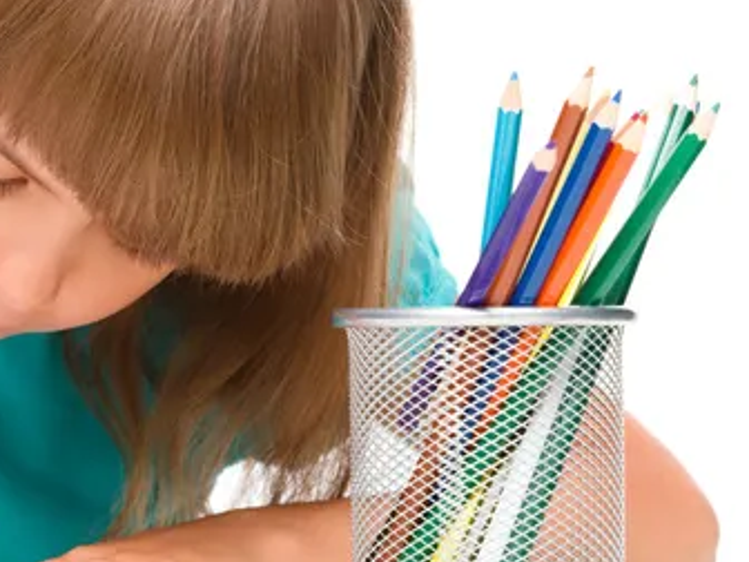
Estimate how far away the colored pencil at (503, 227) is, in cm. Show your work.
Edges: (552, 142), (467, 307)
Actual span across the line of sight ≈ 5.5 cm
Span in pixels = √((552 − 467)² + (307 − 142)²) = 186 px
Focal length ≈ 3660 px
Distance = focal length × actual span / span in pixels = 3660 × 5.5 / 186 = 108.2 cm
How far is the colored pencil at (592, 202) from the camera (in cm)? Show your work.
Edges: (642, 112), (547, 307)
Actual span across the line of sight ≈ 6.4 cm
Span in pixels = √((642 − 547)² + (307 − 112)²) = 217 px
Distance = focal length × actual span / span in pixels = 3660 × 6.4 / 217 = 107.9 cm
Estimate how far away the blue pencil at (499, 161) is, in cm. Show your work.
Edges: (511, 72), (490, 239)
Actual span across the line of sight ≈ 5.1 cm
Span in pixels = √((511 − 490)² + (239 − 72)²) = 168 px
Distance = focal length × actual span / span in pixels = 3660 × 5.1 / 168 = 111.1 cm
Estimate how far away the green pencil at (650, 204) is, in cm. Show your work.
Edges: (717, 105), (595, 306)
Actual span across the line of sight ≈ 7.0 cm
Span in pixels = √((717 − 595)² + (306 − 105)²) = 235 px
Distance = focal length × actual span / span in pixels = 3660 × 7.0 / 235 = 109.0 cm
